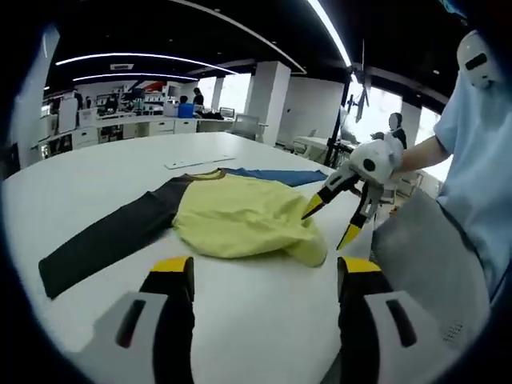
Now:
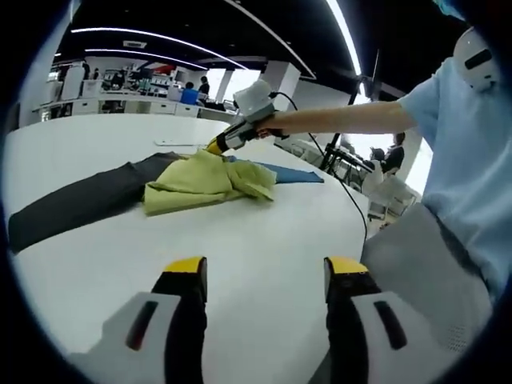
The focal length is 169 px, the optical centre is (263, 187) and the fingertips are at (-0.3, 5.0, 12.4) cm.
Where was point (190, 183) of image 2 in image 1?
[210, 204]
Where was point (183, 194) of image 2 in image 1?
[208, 215]
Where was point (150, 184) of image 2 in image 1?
[176, 211]
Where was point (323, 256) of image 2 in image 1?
[337, 256]
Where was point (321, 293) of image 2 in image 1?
[334, 293]
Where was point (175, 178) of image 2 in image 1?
[196, 200]
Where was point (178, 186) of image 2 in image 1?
[200, 208]
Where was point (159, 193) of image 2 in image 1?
[187, 218]
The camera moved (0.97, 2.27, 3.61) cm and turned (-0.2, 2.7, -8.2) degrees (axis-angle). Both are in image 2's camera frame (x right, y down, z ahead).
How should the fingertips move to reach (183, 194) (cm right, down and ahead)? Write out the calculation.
Match in image 1: (208, 215)
Lens distortion: too large to triangulate
Depth by eye ≈ 25.2 cm
Right of the camera ≈ -13.0 cm
Down from the camera ≈ 1.0 cm
Offset = (right, down, depth) - fingertips = (-13.0, 1.0, 25.2) - (-0.3, 5.0, 12.4) = (-12.7, -4.0, 12.8) cm
Would the fingertips close on that exact spot? no
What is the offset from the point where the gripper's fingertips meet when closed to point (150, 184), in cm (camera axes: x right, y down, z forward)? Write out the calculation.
Match in image 1: (176, 211)
Lens distortion: too large to triangulate
Depth by eye ≈ 21.9 cm
Right of the camera ≈ -17.7 cm
Down from the camera ≈ -0.5 cm
Offset = (right, down, depth) - fingertips = (-17.7, -0.5, 21.9) - (-0.3, 5.0, 12.4) = (-17.4, -5.5, 9.5) cm
Would the fingertips close on that exact spot? no
